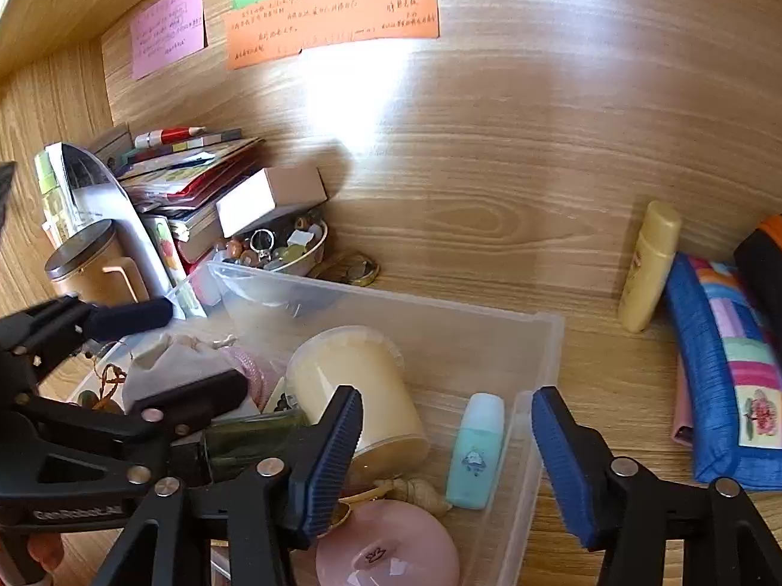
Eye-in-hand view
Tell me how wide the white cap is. ~2.3 centimetres.
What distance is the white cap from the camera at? ~21.0 centimetres.
